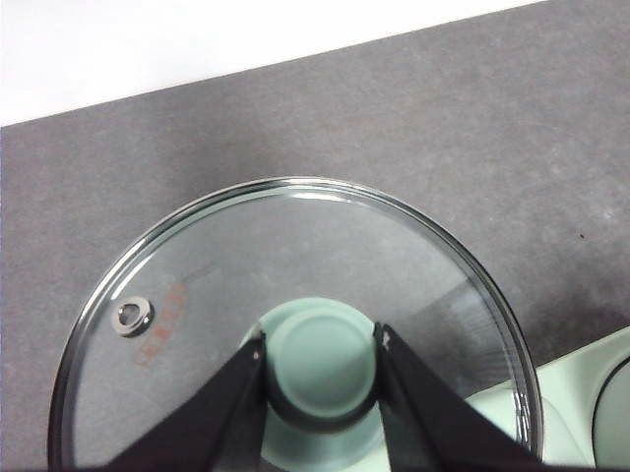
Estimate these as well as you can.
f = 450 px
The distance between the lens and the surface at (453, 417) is 7.8 cm.
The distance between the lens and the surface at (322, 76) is 48.2 cm.
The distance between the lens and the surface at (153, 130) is 43.5 cm.
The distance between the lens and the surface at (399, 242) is 18.3 cm.
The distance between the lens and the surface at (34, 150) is 41.5 cm.
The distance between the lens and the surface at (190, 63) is 44.2 cm.
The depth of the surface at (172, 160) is 42.1 cm.
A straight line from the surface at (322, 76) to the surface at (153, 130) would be 18.4 cm long.
